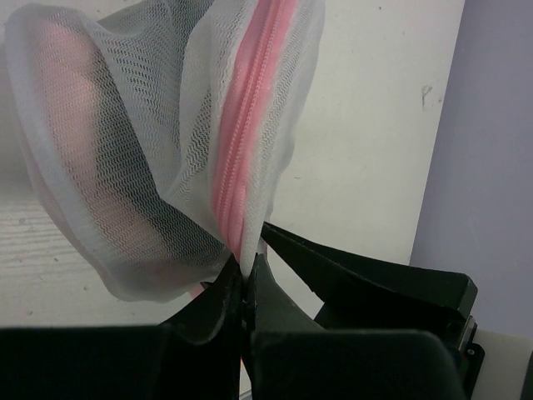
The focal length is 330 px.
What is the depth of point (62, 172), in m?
0.128
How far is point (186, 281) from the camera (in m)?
0.157
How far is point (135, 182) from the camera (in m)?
0.139
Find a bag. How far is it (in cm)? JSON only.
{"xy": [160, 108], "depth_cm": 13.1}
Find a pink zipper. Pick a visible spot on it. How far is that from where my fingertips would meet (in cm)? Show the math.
Where the fingertips would meet: pixel (253, 256), depth ≈ 14.8 cm
Pink zipper: pixel (248, 96), depth ≈ 10.8 cm
Forward = object depth - fingertip depth = 10.8 - 14.8 = -4.0 cm
Right of the fingertips ≈ 0.0 cm
Down from the fingertips ≈ -6.0 cm
Distance = √(forward² + right² + down²) = √((-4.0)² + 0.0² + (-6.0)²) = 7.2 cm
